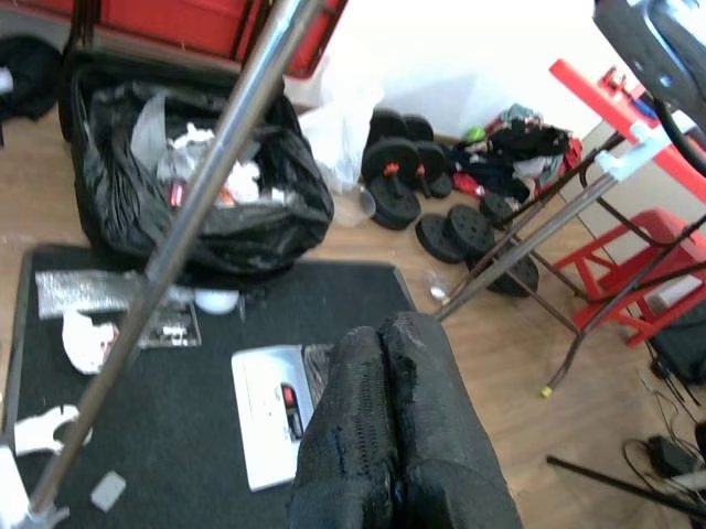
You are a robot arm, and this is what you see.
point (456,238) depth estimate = 146.9 cm
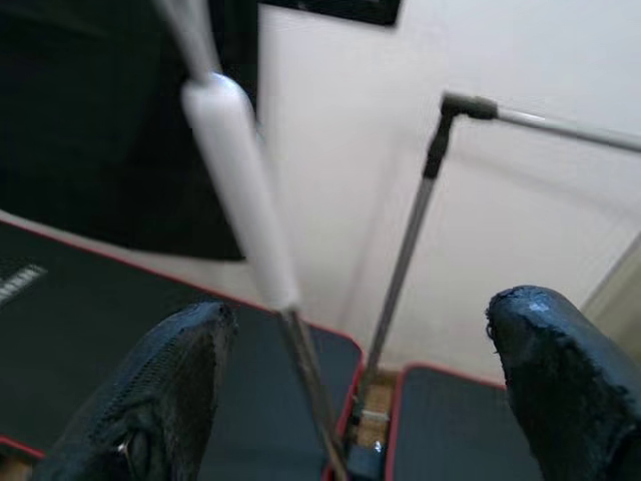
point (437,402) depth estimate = 51.2 cm
